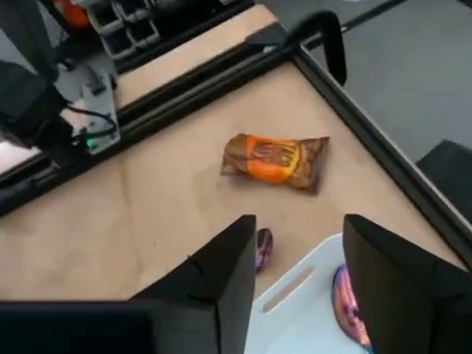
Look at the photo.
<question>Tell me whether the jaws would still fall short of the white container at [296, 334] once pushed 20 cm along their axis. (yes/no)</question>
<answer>no</answer>
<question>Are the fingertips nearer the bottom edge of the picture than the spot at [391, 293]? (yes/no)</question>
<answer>no</answer>
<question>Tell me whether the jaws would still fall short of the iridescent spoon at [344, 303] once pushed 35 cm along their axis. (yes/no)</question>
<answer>no</answer>
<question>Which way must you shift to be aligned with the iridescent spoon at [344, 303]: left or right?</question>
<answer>right</answer>
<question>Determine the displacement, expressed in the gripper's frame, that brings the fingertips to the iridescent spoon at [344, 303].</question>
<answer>5.8 cm to the right, 16.0 cm down and 14.6 cm forward</answer>
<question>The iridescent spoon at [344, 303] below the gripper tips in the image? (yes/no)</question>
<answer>yes</answer>
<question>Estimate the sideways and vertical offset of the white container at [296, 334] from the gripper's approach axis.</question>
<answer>1.8 cm to the right and 20.0 cm down</answer>
